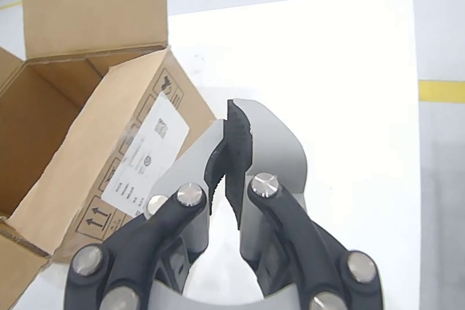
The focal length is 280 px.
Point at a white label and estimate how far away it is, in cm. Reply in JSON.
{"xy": [155, 147], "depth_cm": 31.4}
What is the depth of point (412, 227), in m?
0.269
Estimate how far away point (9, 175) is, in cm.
44.1
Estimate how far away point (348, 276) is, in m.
0.065
